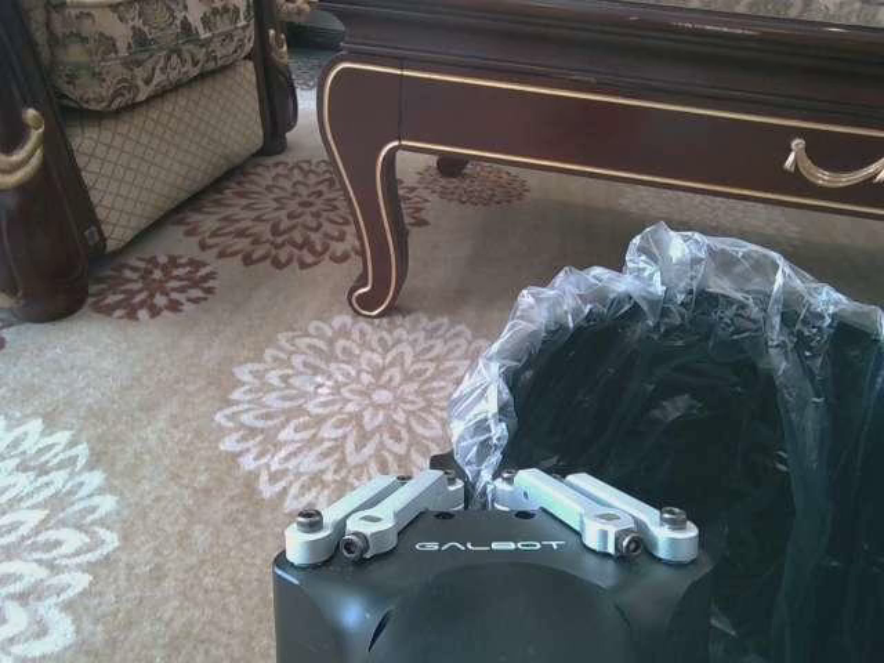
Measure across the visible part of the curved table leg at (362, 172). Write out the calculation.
Actual size ≈ 41.0 cm
Endpoints: (358, 60), (369, 316)
Apparent size = √((369 − 358)² + (316 − 60)²) = 256 px
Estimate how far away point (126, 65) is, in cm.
87.1
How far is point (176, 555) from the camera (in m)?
0.595
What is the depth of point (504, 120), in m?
0.723
